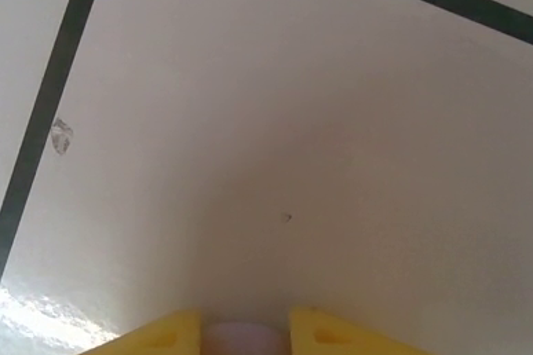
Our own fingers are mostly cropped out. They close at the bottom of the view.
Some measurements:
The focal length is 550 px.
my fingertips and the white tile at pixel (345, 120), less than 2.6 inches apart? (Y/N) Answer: Y
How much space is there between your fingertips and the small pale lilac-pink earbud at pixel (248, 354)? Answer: 0.1 inches
